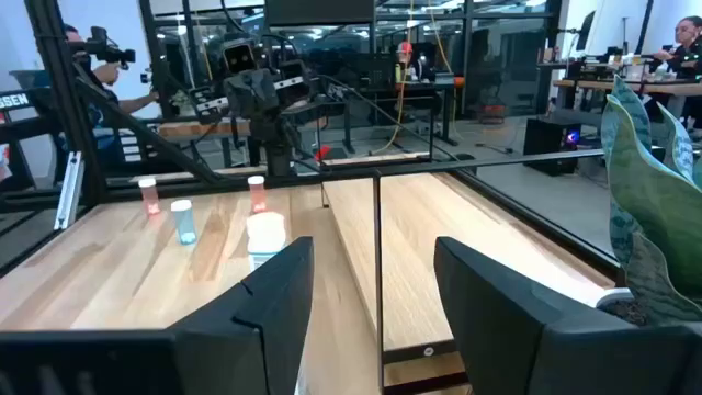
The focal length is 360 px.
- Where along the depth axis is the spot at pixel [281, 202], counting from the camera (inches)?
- 26.6 inches
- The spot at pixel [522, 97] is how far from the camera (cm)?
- 454.6 centimetres
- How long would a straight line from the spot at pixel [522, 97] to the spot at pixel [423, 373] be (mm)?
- 5008 millimetres
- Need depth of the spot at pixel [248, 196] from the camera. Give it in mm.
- 719 millimetres
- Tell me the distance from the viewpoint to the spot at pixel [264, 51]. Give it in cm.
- 58.8 centimetres
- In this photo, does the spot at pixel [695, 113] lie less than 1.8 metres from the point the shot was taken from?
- no
